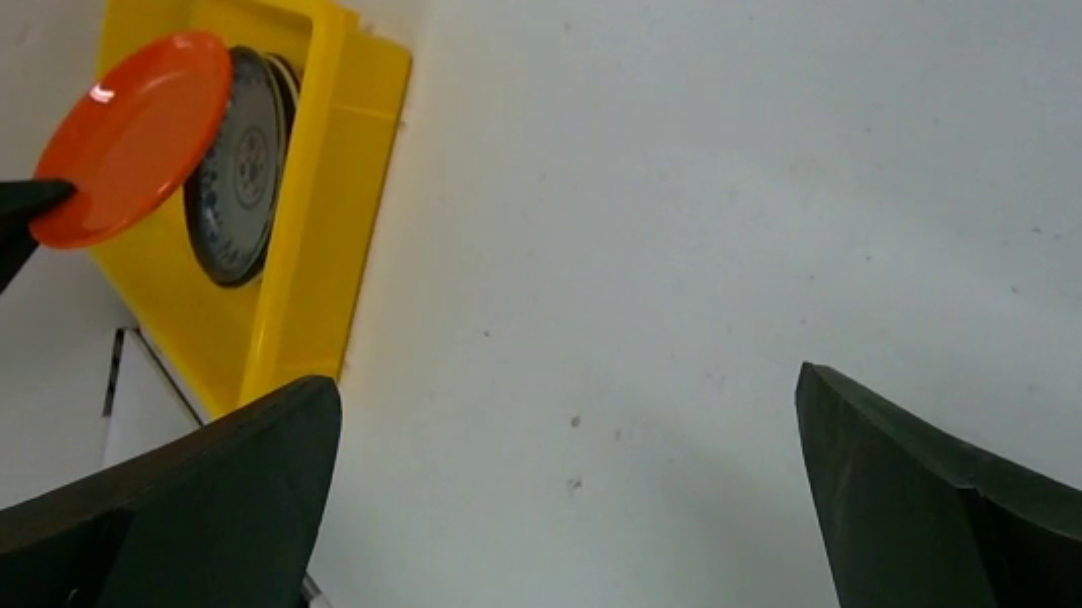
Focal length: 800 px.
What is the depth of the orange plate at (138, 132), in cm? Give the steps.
Real size ≈ 15.0 cm
Edges: (34, 237), (224, 48)
Size in the image = √((224 − 34)² + (237 − 48)²) = 268 px
Distance from the camera = focal length × real size ÷ size in the image = 800 × 15.0 ÷ 268 = 44.8 cm
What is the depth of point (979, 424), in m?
0.231
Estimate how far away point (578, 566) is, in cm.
34.1
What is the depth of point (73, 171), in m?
0.483
